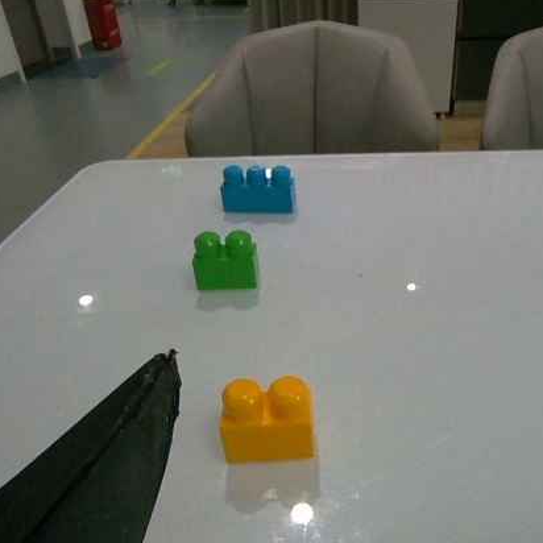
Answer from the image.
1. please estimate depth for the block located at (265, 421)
approximately 356 mm
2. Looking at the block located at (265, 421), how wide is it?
approximately 63 mm
